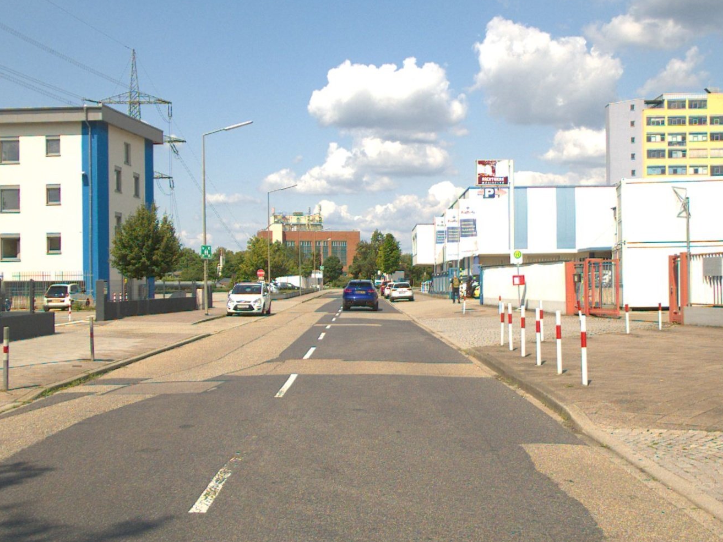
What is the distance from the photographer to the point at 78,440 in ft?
31.5

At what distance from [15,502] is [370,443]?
11.5ft

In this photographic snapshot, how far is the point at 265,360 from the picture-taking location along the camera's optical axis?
19.2m

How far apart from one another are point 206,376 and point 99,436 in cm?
636

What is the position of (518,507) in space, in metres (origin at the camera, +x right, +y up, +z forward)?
(1.16, -1.67, 6.57)

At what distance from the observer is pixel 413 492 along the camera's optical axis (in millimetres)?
6887

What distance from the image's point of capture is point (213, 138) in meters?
42.6

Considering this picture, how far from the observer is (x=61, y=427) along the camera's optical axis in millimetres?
10402

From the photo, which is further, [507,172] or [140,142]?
[140,142]

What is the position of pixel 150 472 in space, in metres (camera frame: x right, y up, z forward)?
(-1.82, -1.66, 7.68)

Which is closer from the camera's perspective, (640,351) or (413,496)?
(413,496)

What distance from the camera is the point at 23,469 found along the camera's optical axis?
320 inches

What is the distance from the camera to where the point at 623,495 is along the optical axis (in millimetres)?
6818

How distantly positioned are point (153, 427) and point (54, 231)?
51256 mm

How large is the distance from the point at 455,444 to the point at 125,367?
10.7 meters

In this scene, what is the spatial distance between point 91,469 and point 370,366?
9921 millimetres

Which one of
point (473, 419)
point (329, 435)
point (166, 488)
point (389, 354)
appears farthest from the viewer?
point (389, 354)

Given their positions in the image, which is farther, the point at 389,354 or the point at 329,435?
the point at 389,354

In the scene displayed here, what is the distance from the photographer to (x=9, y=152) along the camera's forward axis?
60.2m

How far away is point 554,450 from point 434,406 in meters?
3.16

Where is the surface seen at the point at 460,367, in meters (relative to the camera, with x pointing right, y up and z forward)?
(1.97, -1.83, 17.61)

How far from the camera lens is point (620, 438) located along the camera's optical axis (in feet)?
30.4

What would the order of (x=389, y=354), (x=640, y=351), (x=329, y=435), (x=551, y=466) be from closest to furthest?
(x=551, y=466)
(x=329, y=435)
(x=640, y=351)
(x=389, y=354)
